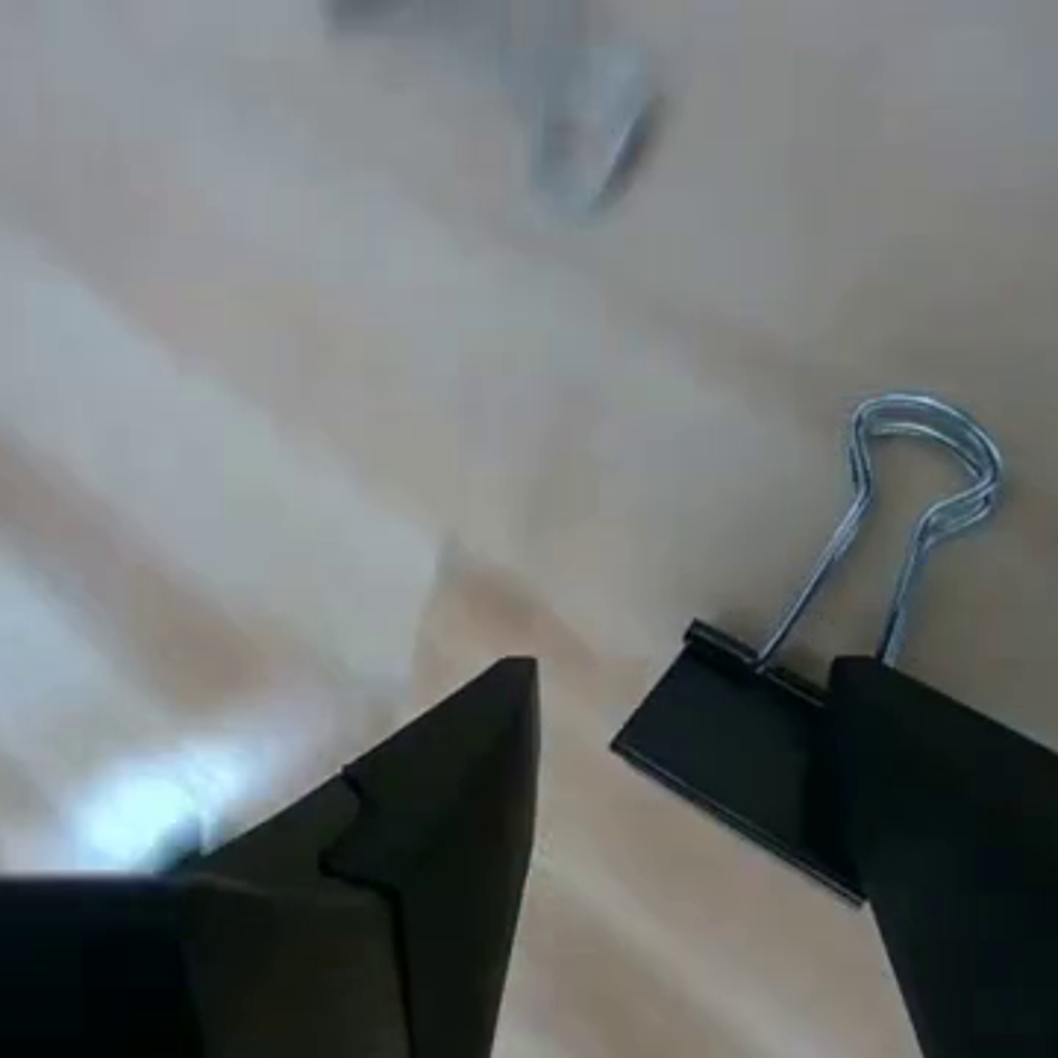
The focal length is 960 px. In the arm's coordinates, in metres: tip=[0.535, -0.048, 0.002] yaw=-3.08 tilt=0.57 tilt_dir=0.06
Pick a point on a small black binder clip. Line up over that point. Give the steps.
Small black binder clip: pixel (680, 747)
Spot straight below the gripper: (693, 704)
Offset right in the picture ≈ 0.003 m
Offset up in the picture ≈ 0.000 m
Picture right, in the arm's axes = (cos(yaw), sin(yaw)) = (cos(-3.08), sin(-3.08)) = (-0.998, -0.062)
Picture up, in the arm's axes = (-sin(yaw), cos(yaw)) = (0.062, -0.998)
Move = offset right * picture right + offset up * picture up = 0.003 * (-0.998, -0.062) + 0.000 * (0.062, -0.998) = (-0.003, 0.000) m
Target = tip + move = (0.535, -0.048) + (-0.003, 0.000) = (0.532, -0.048) m
Length of the move = sqrt((-0.003)^2 + 0.000^2) = 0.003 m
Lined up before the move (within 0.02 m)? 0.003 < 0.02, so yes
